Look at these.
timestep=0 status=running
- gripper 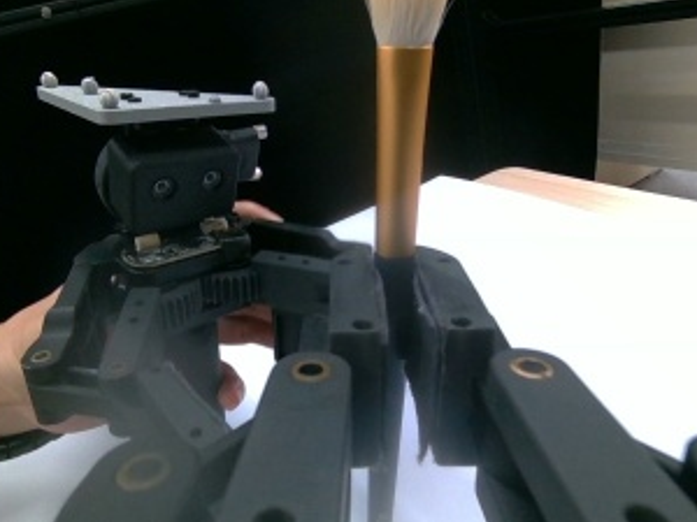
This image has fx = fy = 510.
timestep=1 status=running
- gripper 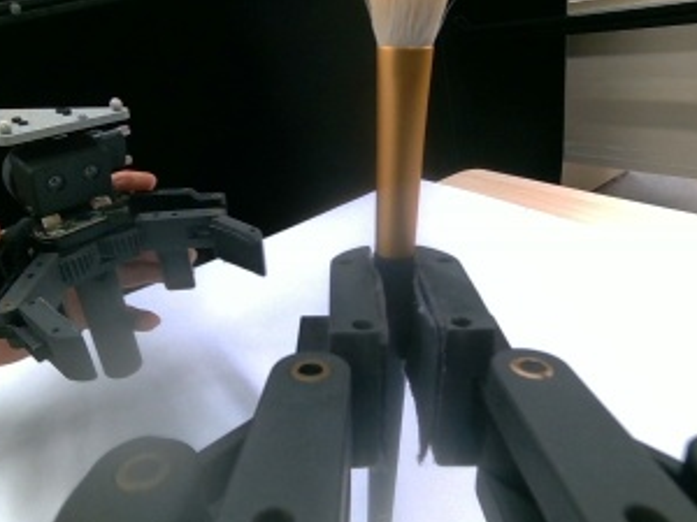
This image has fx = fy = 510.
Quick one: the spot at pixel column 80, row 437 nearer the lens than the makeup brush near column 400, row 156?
no
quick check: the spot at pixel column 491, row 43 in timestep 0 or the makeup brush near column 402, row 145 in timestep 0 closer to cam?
Comparing the spot at pixel column 491, row 43 in timestep 0 with the makeup brush near column 402, row 145 in timestep 0, the nearer to the camera is the makeup brush near column 402, row 145 in timestep 0.
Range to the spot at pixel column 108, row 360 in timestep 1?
From where the picture was taken, the spot at pixel column 108, row 360 in timestep 1 is about 30.8 cm away.
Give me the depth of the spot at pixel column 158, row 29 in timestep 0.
The z-distance from the camera to the spot at pixel column 158, row 29 in timestep 0 is 107.2 cm.
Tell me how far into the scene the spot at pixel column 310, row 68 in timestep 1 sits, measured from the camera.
The z-distance from the camera to the spot at pixel column 310, row 68 in timestep 1 is 129.7 cm.
